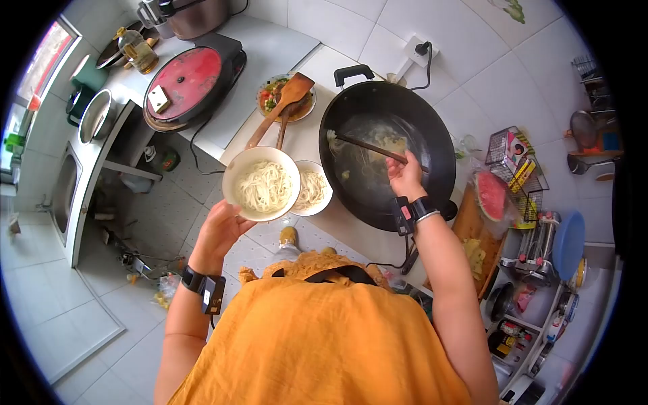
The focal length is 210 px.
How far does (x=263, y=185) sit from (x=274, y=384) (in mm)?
299

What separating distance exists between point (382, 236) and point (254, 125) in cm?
51.3

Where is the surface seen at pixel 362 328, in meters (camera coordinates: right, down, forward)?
(0.058, 0.139, 0.204)

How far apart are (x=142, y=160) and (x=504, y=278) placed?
198.0cm

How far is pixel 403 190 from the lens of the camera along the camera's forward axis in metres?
0.39

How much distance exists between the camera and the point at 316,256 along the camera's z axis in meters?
0.47

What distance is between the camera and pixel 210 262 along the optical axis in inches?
12.21

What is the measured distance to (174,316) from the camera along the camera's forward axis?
267 mm

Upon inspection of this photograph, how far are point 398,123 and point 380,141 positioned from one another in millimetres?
86

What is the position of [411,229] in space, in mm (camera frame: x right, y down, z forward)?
(179, 38, 344)

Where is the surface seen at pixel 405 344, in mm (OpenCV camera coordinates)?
(103, 152, 176)

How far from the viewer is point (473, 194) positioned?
0.62m

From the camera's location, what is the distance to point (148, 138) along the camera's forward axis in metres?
0.85

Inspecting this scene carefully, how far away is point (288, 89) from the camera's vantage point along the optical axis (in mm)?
519

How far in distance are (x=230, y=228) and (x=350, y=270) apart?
24.0 cm

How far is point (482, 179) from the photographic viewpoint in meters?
0.58

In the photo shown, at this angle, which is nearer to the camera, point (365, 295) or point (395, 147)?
point (365, 295)

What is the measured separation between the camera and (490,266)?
64.7 centimetres

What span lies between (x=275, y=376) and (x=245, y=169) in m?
0.33
